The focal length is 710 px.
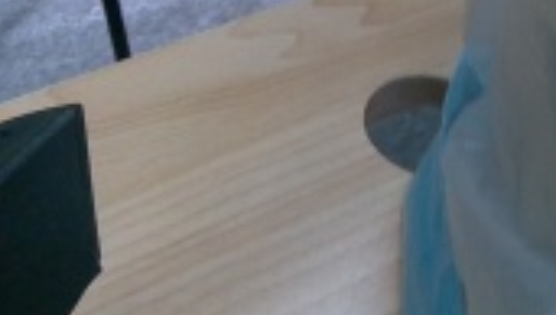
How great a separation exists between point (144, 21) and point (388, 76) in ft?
3.203

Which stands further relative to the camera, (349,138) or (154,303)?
(349,138)

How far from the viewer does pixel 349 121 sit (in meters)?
0.253

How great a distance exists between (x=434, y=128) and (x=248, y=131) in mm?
66

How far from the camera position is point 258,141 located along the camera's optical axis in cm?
24.7

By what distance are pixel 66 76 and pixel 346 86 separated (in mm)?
924

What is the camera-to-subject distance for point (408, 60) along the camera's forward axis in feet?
0.897

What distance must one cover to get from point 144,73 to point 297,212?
8.3cm

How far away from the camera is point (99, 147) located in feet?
0.801

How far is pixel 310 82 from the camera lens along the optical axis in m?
0.264

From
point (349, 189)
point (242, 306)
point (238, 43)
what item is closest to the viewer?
point (242, 306)

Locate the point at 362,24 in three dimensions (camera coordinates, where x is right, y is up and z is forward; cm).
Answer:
(3.5, 5.5, 28.7)

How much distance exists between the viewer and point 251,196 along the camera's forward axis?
232 millimetres

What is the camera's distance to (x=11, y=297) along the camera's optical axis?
8.1 centimetres

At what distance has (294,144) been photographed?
9.66 inches

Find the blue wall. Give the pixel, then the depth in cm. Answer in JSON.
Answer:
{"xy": [427, 293], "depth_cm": 20.3}

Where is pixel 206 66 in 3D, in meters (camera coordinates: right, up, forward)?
(-0.026, 0.035, 0.270)
